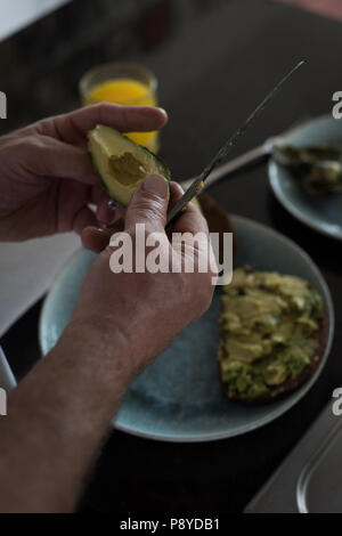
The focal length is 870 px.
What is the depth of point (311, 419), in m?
0.683
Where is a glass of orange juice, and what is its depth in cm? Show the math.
Position in the image: (122, 91)
Edges: (94, 67), (159, 145)
Span in the image = sqrt((159 - 94)**2 + (145 - 67)**2) = 102 px
Real span ~ 11.1 cm
Depth = focal length * real span / span in the image = 870 * 11.1 / 102 = 94.7 cm
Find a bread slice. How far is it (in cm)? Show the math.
Position in the image: (273, 355)
Edges: (225, 394), (325, 311)
Span in the image = sqrt((325 - 225)**2 + (394 - 311)**2) = 130 px
Real span ~ 10.0 cm
Depth = focal length * real span / span in the image = 870 * 10.0 / 130 = 66.9 cm
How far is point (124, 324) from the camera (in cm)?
56.7
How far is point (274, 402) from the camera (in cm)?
66.5
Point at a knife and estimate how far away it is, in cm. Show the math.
Position in the image: (226, 149)
Edges: (167, 224), (302, 61)
Span in the image = sqrt((302 - 167)**2 + (224 - 61)**2) = 212 px
Real span ~ 14.2 cm
Depth = focal length * real span / span in the image = 870 * 14.2 / 212 = 58.3 cm
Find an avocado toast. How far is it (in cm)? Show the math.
Position in the image: (268, 335)
Edges: (255, 403), (279, 274)
Span in the image = sqrt((279 - 255)**2 + (403 - 274)**2) = 131 px
Real span ~ 10.5 cm
Depth = focal length * real span / span in the image = 870 * 10.5 / 131 = 69.7 cm
